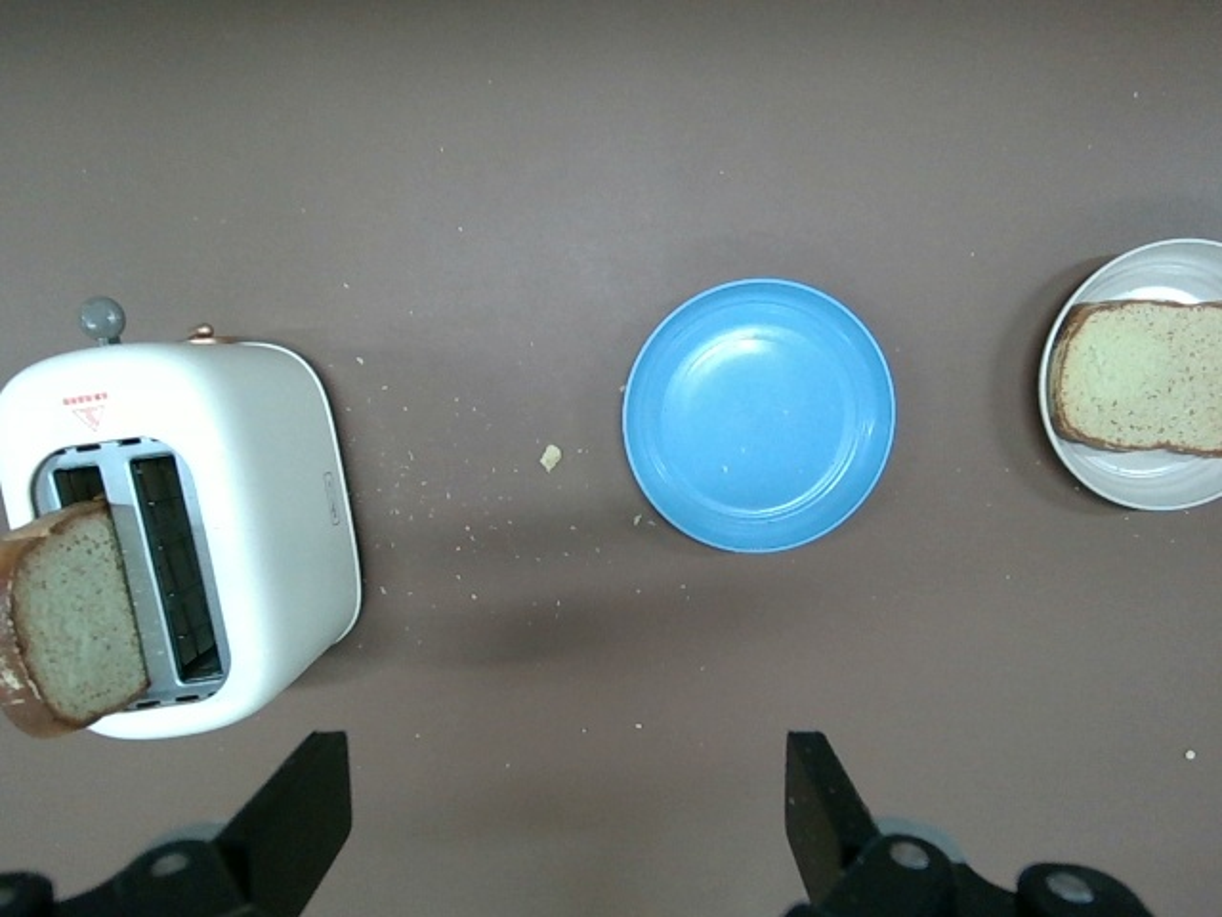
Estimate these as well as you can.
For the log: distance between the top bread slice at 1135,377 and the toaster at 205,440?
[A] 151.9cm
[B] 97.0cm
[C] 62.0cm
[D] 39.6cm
C
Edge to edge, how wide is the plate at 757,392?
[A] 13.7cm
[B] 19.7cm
B
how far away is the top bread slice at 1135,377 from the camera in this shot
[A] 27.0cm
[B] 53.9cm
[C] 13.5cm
B
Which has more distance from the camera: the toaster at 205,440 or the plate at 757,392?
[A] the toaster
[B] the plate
B
